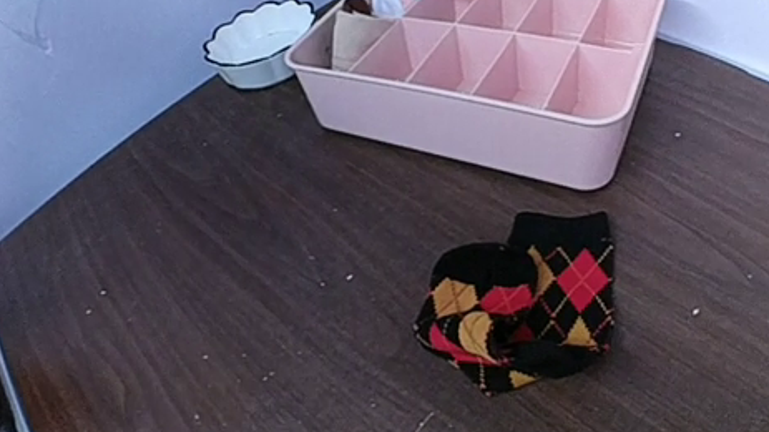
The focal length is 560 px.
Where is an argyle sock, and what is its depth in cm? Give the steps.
Pixel: (520, 313)
Edges: (423, 305), (611, 300)
Size in the image = √((611 - 423)² + (305 - 300)²) = 188 px
Physical size ≈ 12.9 cm
Depth = focal length × physical size / size in the image = 560 × 12.9 / 188 = 38.4 cm
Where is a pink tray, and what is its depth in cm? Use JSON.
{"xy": [514, 72], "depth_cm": 51.3}
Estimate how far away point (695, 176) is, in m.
0.44
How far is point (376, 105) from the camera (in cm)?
46.9
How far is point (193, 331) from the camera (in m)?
0.40
